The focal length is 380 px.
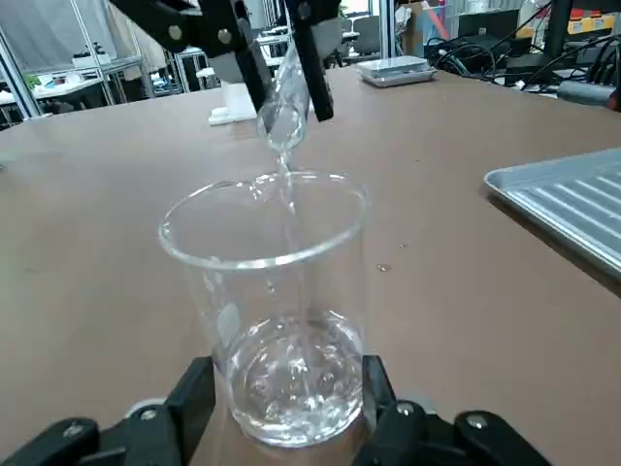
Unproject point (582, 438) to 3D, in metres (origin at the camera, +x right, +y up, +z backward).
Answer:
(0.107, -0.081, -0.148)

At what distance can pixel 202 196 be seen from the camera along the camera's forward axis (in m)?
0.163

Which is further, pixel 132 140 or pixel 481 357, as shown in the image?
pixel 132 140

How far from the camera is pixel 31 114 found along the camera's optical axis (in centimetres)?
117.4

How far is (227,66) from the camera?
18.3 cm

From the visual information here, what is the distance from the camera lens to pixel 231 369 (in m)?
0.179

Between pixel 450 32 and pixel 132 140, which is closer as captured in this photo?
pixel 132 140

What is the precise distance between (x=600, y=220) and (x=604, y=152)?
116mm

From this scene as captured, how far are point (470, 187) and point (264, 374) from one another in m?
0.269

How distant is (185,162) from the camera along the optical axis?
54.4cm

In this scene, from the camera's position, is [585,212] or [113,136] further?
[113,136]

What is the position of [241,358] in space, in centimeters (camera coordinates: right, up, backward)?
(-3.4, -6.0, -18.0)

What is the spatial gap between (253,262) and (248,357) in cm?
5.6

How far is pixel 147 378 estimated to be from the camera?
0.202m

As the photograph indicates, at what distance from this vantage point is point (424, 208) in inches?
13.01

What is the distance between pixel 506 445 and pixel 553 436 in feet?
0.280

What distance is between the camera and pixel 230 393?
175mm

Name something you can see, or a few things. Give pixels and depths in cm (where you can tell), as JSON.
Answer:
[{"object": "tube", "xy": [283, 108], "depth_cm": 18.0}, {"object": "beaker", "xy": [272, 311]}]
